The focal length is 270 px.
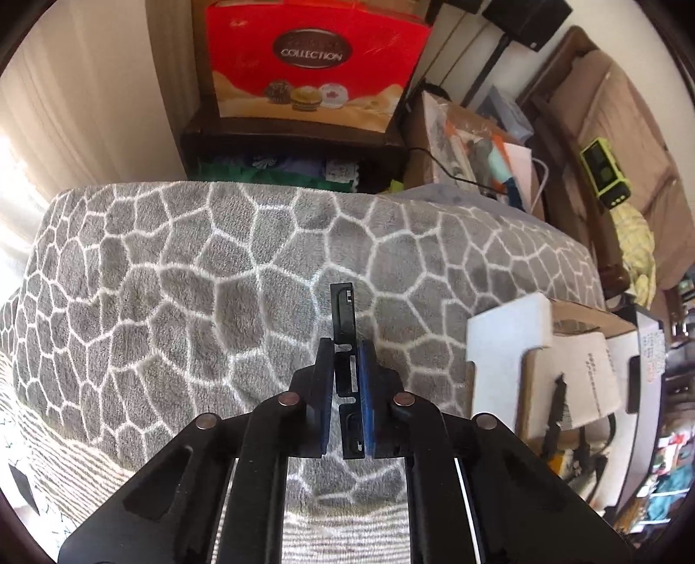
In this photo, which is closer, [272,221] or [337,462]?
[337,462]

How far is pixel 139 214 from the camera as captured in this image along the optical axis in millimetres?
134

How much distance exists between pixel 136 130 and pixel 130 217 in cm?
24.7

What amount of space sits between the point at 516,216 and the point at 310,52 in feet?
1.174

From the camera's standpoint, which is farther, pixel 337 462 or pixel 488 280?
pixel 488 280

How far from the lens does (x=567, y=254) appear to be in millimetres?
212

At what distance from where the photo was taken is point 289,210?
155 mm

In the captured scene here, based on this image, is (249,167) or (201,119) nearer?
(201,119)

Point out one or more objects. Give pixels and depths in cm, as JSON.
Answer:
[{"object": "red gift box", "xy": [313, 60], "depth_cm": 30.4}, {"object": "long black plastic strip", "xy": [342, 313], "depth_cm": 13.3}, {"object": "grey patterned blanket", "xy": [173, 269], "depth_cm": 13.0}]

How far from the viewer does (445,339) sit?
0.150 m

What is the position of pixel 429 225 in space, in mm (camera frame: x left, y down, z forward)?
(-57, -37, 172)

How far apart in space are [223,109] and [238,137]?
0.223 ft

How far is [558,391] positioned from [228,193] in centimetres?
23.8

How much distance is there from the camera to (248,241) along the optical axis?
0.473 feet

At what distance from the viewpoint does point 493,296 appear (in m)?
0.167

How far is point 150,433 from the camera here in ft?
0.324

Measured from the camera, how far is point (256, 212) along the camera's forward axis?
150 millimetres

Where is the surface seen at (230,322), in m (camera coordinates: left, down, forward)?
(0.059, 0.022, 0.128)
